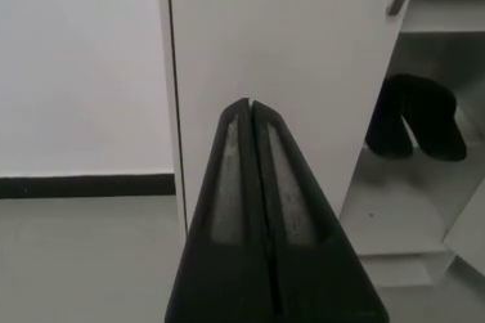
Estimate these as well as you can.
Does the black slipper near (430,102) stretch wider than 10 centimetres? No.
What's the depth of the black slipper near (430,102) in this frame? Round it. 0.66 metres.
